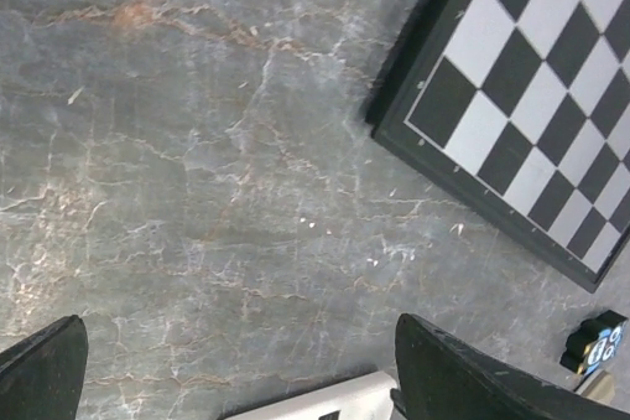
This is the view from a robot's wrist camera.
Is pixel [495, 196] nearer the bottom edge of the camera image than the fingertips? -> No
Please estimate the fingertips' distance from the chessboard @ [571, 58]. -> Roughly 0.274 meters
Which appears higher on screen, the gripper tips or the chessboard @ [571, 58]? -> The chessboard @ [571, 58]
